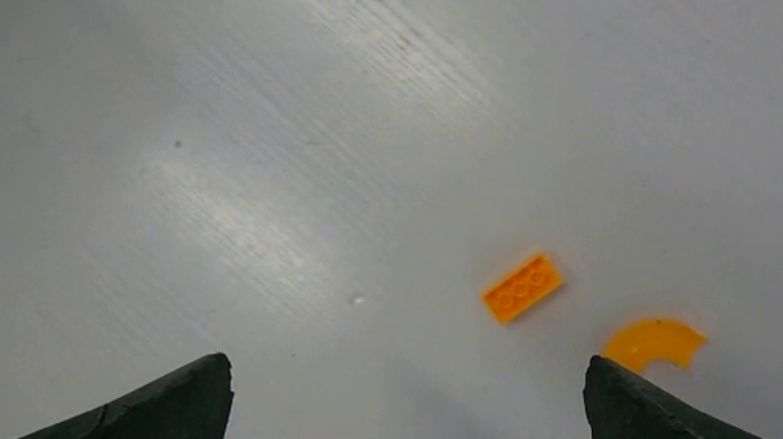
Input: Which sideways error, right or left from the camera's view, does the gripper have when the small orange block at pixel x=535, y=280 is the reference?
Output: left
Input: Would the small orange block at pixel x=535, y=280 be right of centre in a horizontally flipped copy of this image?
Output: no
